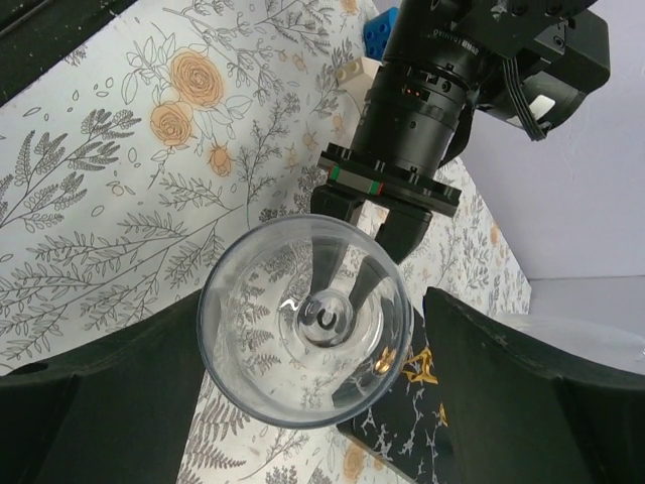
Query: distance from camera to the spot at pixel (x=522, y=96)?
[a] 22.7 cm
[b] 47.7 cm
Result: [a] 22.7 cm
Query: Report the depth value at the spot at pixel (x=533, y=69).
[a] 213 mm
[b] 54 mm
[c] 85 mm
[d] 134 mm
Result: [a] 213 mm
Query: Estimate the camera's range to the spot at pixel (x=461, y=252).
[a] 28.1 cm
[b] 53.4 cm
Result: [b] 53.4 cm
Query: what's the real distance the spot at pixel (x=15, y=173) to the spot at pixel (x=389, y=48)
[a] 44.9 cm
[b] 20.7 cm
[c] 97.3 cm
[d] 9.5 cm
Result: [b] 20.7 cm
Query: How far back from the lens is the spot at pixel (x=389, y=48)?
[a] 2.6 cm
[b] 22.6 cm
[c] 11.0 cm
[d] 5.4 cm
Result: [b] 22.6 cm
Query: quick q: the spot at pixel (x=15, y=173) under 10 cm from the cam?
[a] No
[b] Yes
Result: [a] No
